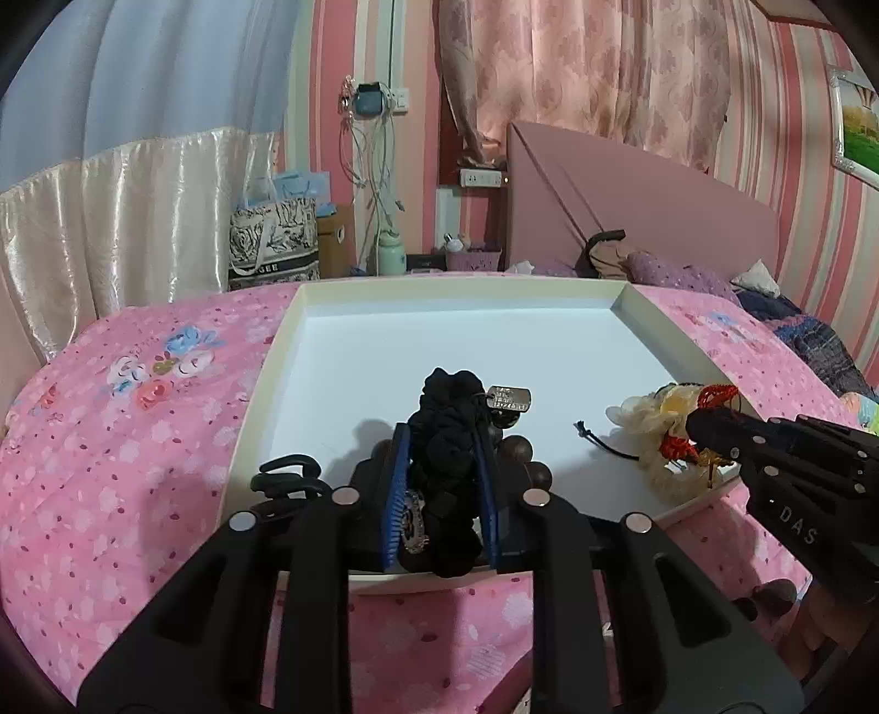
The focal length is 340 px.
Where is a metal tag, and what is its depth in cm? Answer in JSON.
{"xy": [499, 397], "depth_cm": 12.7}
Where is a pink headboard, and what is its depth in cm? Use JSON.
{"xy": [575, 184], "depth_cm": 102.7}
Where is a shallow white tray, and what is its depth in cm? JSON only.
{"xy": [355, 348], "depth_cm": 25.8}
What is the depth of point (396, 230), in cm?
113.8
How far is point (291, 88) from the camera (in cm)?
80.0
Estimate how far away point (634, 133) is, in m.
1.00
